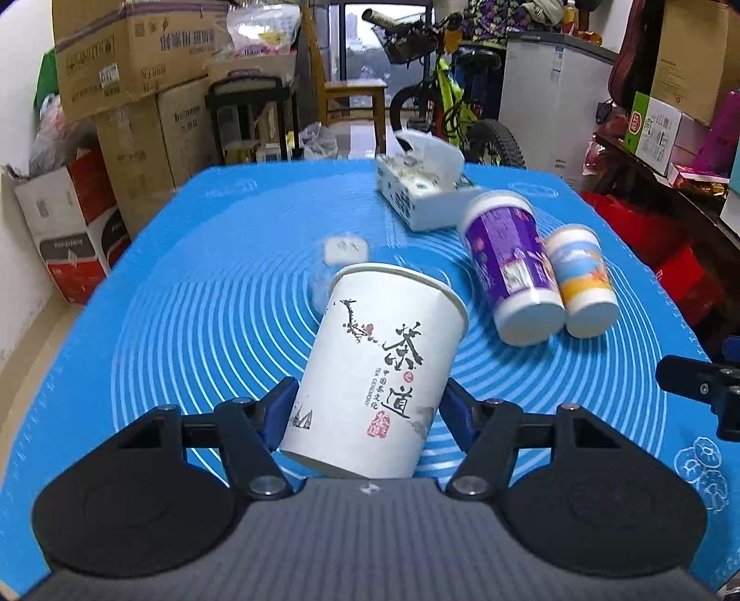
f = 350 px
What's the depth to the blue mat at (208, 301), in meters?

Depth: 0.286 meters.

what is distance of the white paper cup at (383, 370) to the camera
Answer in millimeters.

Roughly 110 millimeters from the viewpoint.

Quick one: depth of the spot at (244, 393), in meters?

Estimated at 0.218 meters.

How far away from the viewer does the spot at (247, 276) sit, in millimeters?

The camera is 311 millimeters from the spot at (247, 276).

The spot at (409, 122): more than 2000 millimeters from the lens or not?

Nope

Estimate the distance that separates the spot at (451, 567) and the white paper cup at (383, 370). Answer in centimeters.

Estimated: 7.4 centimeters.

